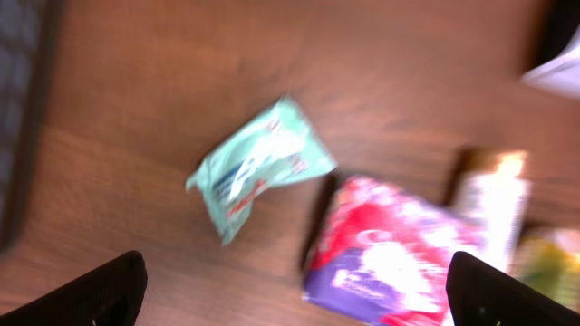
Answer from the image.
From the camera, how far is point (390, 205)? Answer in cm. Round it. Reply in plain English.
Around 24 cm.
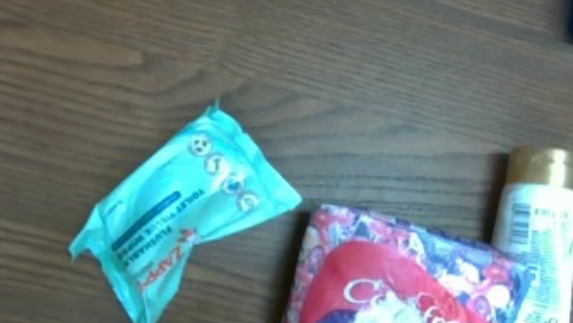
From the camera, how far is point (112, 166)? Answer in cm. Round it. Reply in plain English.
Around 36 cm.
